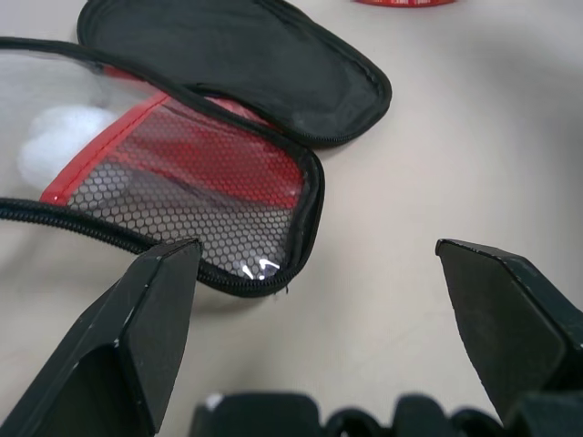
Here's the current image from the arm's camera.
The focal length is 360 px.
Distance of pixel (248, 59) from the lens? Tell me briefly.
Pixel (248, 59) is at a depth of 26.4 centimeters.
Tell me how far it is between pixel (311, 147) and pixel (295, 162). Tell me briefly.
The straight-line distance between pixel (311, 147) and pixel (295, 162) is 1.4 centimeters.
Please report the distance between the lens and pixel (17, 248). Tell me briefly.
The camera sees pixel (17, 248) at a depth of 17.8 centimeters.
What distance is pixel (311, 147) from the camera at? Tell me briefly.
The distance from the camera to pixel (311, 147) is 21.9 centimeters.
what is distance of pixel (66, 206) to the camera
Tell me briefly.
From the viewpoint of this photo, pixel (66, 206) is 14.9 centimeters away.
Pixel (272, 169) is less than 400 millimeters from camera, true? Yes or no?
yes
